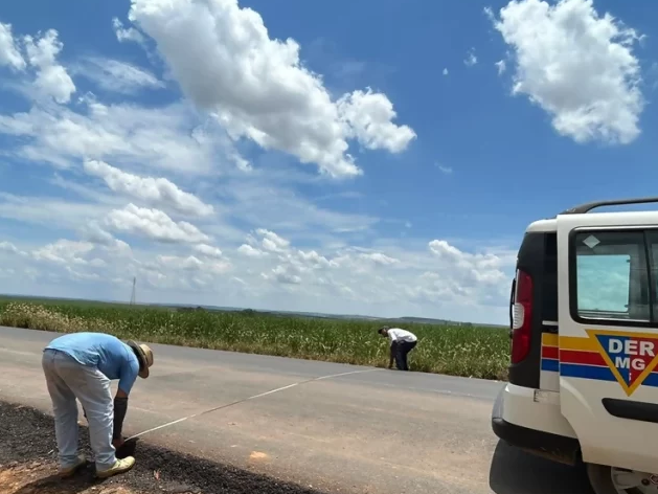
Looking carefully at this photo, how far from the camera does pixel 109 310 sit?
3572cm

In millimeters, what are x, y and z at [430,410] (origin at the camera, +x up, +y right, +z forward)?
(-2177, 1320, 6568)

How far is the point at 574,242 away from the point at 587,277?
0.86 ft

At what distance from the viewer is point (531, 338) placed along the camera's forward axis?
12.0ft

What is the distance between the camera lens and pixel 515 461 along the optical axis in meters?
4.64

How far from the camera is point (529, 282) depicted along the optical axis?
3718 millimetres

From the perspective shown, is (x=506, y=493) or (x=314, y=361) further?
(x=314, y=361)

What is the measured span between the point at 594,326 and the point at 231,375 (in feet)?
22.4

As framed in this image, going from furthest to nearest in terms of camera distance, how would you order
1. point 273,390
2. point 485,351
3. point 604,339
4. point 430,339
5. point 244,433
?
point 430,339
point 485,351
point 273,390
point 244,433
point 604,339

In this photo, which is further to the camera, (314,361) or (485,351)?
(485,351)

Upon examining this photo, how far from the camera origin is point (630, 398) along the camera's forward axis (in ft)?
10.7

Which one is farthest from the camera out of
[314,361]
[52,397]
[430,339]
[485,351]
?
[430,339]

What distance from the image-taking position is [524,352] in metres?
3.70

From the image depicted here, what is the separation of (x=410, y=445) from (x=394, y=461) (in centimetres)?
56

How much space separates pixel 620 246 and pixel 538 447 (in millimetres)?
1503

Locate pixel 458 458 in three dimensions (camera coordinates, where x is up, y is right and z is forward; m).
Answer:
(-2.00, 1.21, 4.66)

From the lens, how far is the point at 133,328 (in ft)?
66.2

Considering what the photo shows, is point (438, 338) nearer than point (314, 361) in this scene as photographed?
No

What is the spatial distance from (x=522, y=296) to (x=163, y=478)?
10.5ft

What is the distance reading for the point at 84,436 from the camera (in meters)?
4.81

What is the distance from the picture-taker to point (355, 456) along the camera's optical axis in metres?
4.57

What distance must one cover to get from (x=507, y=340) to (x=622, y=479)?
1757 centimetres

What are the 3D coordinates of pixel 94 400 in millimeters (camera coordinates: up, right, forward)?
(-1262, -1915, 3930)
